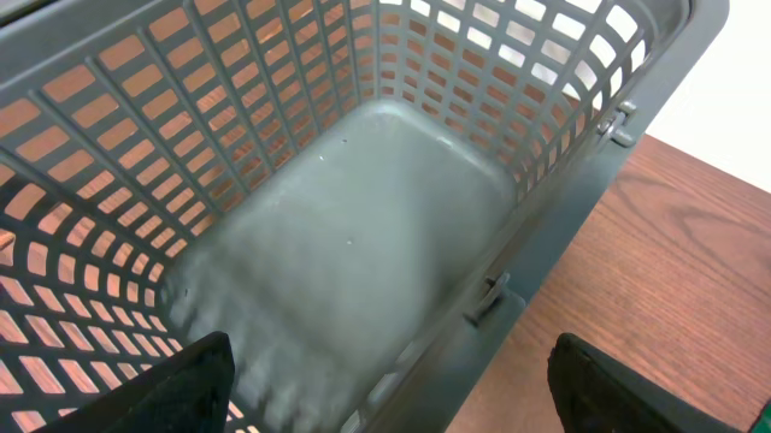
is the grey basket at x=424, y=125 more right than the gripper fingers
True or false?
true
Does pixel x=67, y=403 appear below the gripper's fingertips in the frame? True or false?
True.
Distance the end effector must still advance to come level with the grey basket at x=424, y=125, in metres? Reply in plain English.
Only counting the approach direction, the grey basket at x=424, y=125 is forward of the fingertip plane by 0.420 metres.
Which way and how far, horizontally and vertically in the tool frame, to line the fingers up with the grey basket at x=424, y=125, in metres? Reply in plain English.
Aligning the claw with the grey basket at x=424, y=125 in gripper coordinates takes 0.044 metres to the right and 0.041 metres down.
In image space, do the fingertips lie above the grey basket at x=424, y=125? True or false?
False.
